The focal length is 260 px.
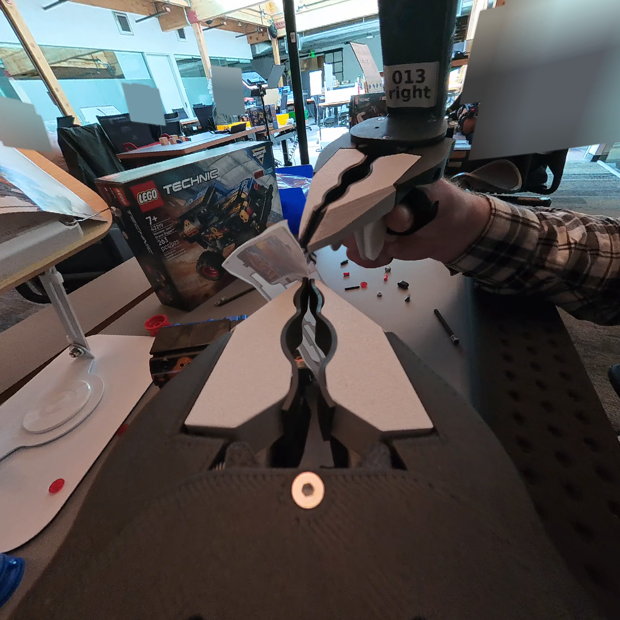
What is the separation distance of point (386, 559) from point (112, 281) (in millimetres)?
634

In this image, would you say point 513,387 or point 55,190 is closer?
point 513,387

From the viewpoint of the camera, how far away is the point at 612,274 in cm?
26.7

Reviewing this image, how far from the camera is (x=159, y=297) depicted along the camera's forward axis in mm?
428

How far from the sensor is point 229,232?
42.8cm

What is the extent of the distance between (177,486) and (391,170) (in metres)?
0.186

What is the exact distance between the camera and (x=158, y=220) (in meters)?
0.334

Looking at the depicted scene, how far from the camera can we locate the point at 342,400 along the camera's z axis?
0.071m

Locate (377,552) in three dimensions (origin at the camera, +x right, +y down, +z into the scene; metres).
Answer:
(0.011, 0.039, 0.042)

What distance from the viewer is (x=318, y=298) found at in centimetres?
11.7

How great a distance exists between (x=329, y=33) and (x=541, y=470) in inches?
283.05

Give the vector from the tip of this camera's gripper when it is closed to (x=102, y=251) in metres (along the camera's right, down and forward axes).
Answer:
(-0.731, -0.192, 0.766)

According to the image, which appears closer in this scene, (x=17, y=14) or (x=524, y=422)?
(x=524, y=422)

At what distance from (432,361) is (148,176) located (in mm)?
396

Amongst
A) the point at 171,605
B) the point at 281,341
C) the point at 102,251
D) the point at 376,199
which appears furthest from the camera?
the point at 102,251

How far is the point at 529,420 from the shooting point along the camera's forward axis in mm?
213

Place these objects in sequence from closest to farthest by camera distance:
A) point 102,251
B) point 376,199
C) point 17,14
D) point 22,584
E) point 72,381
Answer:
point 376,199, point 22,584, point 72,381, point 102,251, point 17,14

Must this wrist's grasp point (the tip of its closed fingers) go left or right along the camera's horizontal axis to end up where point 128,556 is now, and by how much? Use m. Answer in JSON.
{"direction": "left", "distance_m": 0.029}

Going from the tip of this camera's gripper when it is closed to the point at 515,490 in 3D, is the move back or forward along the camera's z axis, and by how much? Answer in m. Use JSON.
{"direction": "back", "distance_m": 0.099}

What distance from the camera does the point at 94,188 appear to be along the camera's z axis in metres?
2.581

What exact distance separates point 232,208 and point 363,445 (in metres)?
0.430

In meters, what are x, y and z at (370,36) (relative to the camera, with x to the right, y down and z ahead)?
(1.105, -5.015, 4.772)

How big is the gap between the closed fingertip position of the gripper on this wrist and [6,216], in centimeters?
24.9

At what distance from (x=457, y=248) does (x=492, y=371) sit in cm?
12.9

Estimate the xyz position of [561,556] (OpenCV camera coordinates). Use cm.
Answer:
(14.6, 14.3, 15.2)

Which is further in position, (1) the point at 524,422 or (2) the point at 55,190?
(2) the point at 55,190

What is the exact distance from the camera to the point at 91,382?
1.019 ft
